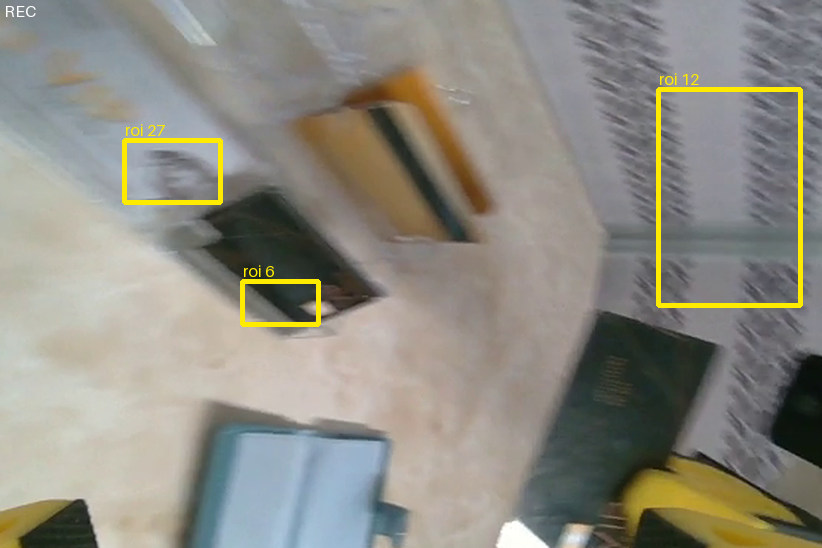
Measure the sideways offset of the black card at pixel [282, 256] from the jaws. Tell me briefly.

Roughly 3.4 centimetres to the left for the black card at pixel [282, 256].

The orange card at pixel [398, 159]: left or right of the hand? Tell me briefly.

Right, no doubt.

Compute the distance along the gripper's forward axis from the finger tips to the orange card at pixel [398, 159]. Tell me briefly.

Approx. 15.7 centimetres.

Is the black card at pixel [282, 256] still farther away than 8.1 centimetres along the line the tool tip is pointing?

yes

